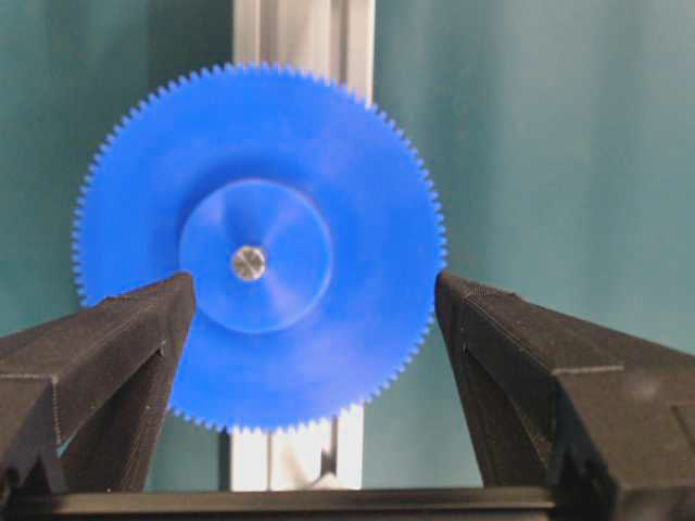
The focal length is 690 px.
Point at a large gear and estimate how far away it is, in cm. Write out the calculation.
Location: (256, 179)
Opposite edges: (143, 101), (383, 385)
Apparent size = √((383 - 143)² + (385 - 101)²) = 372 px
True size ≈ 15.0 cm
Depth = focal length · true size / apparent size = 690 · 15.0 / 372 = 27.8 cm
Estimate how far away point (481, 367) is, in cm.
14.0
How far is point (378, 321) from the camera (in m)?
0.279
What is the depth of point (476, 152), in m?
0.325
